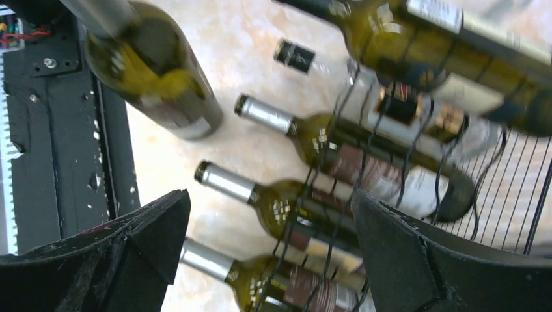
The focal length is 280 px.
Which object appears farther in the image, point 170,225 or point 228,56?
point 228,56

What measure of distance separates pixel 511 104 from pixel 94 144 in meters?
0.474

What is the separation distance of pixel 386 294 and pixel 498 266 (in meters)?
0.059

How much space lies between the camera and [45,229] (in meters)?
0.359

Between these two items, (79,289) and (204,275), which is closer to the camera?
(79,289)

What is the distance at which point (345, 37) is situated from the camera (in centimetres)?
26.3

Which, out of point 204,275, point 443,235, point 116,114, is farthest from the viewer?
point 116,114

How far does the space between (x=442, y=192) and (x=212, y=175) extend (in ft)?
0.838

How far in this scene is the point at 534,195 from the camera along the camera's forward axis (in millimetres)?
393

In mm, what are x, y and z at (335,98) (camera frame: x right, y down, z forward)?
(85, -86, 406)

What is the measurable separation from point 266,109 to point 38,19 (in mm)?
348

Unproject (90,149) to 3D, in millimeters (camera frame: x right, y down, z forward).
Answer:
(-254, -11, 382)

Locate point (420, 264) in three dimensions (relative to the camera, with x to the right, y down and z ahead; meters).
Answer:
(0.041, 0.030, 0.078)

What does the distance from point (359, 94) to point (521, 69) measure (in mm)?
191

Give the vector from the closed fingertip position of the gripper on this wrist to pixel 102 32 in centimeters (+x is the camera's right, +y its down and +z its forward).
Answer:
(-10.2, -9.8, 2.1)

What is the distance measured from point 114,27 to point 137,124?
243 millimetres

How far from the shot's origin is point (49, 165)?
1.220ft

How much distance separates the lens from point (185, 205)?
0.141m

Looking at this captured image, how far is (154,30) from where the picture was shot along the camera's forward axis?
0.634 feet

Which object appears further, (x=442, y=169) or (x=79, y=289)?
(x=442, y=169)

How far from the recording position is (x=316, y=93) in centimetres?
40.6

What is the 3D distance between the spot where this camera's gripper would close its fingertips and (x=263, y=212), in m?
0.173

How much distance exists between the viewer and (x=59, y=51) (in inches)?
15.49

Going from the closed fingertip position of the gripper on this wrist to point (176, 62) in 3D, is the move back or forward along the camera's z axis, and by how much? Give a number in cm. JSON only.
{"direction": "forward", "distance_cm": 6.5}

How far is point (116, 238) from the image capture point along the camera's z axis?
3.26 inches

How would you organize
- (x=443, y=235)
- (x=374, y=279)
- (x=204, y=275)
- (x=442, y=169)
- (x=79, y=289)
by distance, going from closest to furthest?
(x=79, y=289)
(x=443, y=235)
(x=374, y=279)
(x=442, y=169)
(x=204, y=275)

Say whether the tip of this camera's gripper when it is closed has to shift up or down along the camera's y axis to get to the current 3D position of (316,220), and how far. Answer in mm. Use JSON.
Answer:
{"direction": "down", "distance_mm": 46}
